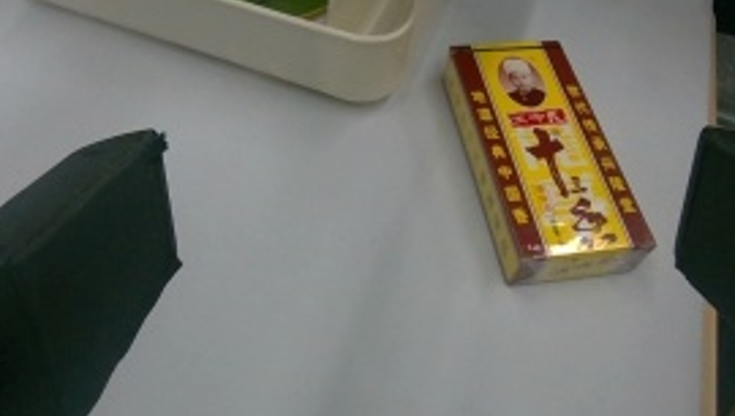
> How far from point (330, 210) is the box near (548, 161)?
Straight line: 3.8 in.
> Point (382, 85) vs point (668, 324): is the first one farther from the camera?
Yes
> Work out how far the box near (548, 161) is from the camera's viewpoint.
The box near (548, 161) sits about 10.0 in away.
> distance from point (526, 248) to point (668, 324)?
Close to 2.8 in.
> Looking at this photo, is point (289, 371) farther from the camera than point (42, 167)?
No
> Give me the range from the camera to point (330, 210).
Approximately 10.2 in.
